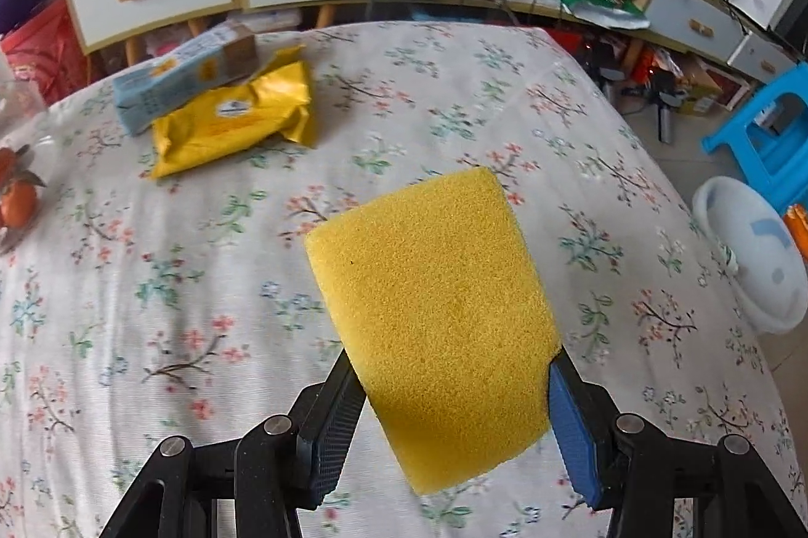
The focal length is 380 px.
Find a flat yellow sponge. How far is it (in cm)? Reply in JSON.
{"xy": [435, 326], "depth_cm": 9.5}
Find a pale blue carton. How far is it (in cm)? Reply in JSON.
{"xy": [179, 80], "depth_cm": 19.3}
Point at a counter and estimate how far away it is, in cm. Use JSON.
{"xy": [161, 301], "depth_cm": 15.2}
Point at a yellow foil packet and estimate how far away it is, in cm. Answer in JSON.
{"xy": [234, 120], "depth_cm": 21.0}
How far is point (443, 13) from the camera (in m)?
0.689
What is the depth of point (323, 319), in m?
0.174
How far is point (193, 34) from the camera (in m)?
0.550
